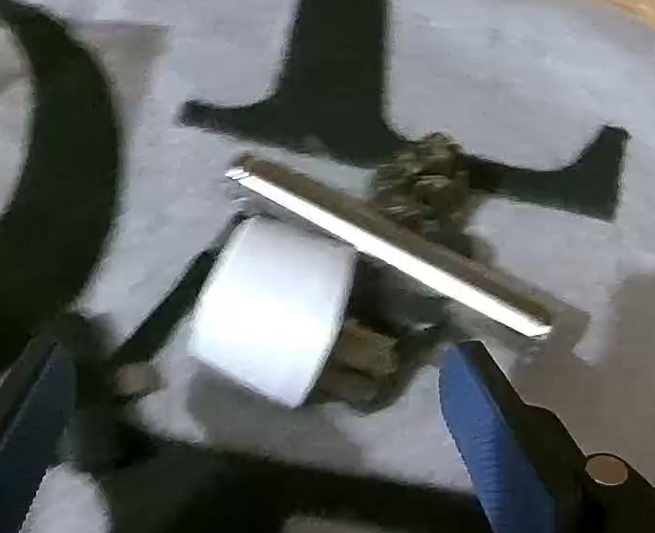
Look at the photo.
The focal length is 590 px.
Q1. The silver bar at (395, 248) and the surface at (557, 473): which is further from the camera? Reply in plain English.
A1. From the camera's viewpoint, the farther of the silver bar at (395, 248) and the surface at (557, 473) is the silver bar at (395, 248).

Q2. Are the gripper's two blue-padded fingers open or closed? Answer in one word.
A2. Open

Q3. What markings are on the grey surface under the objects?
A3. The grey surface has large, bold black shapes that look like printed lettering.

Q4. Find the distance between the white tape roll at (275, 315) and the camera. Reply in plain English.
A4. Along the camera's viewing axis, the white tape roll at (275, 315) is 12.9 cm out.

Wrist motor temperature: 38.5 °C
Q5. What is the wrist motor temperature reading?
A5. 38.5 °C

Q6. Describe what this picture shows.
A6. A gripper with blue-padded fingers is over a small pile of objects, including a white cylindrical item and a long shiny bar, on a grey surface with large black markings.

